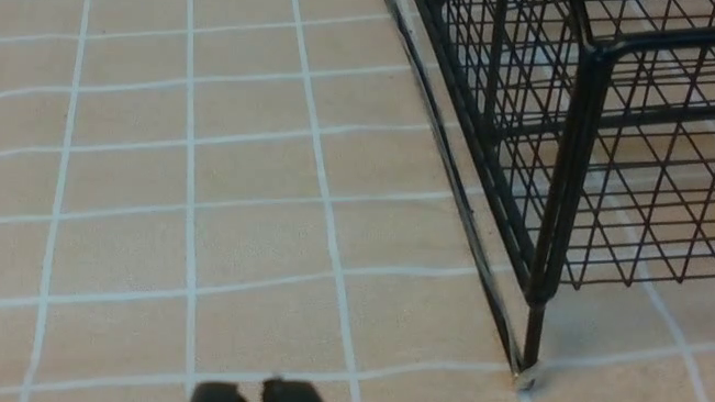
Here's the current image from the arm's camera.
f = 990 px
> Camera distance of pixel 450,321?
Around 0.312 m.
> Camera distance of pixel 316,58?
Around 0.422 m.
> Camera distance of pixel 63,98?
Around 0.396 m.
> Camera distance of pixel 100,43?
Around 0.428 m.
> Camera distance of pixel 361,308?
Around 0.315 m.
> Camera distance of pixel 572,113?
Around 0.222 m.
